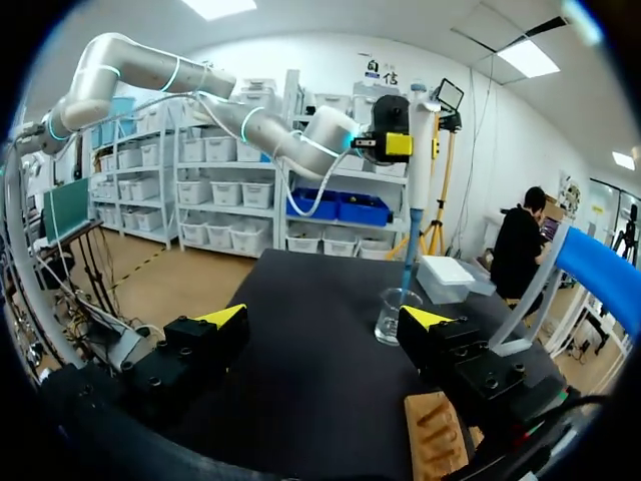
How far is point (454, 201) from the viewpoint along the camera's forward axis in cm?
213.7

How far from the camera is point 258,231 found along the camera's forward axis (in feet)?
6.17

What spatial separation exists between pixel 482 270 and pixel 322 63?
2.81 metres

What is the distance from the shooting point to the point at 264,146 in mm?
467

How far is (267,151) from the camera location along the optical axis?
0.48 meters

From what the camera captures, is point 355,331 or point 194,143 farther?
point 194,143

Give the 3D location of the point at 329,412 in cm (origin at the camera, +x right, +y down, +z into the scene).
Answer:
(0.5, 22.0, 19.4)

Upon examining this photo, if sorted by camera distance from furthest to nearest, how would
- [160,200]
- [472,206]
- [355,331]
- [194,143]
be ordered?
[472,206] > [160,200] > [194,143] > [355,331]

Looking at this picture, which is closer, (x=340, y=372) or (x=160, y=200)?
(x=340, y=372)

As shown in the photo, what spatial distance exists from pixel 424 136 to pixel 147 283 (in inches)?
83.46

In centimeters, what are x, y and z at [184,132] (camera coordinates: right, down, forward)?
(-161.2, -117.6, 183.2)

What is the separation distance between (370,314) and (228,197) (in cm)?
178.6

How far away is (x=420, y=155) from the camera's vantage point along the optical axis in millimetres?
197

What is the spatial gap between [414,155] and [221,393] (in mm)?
371

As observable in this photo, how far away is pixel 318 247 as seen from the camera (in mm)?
1962

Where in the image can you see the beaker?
[393, 318]

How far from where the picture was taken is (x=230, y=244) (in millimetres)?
1889

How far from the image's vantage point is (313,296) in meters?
0.43
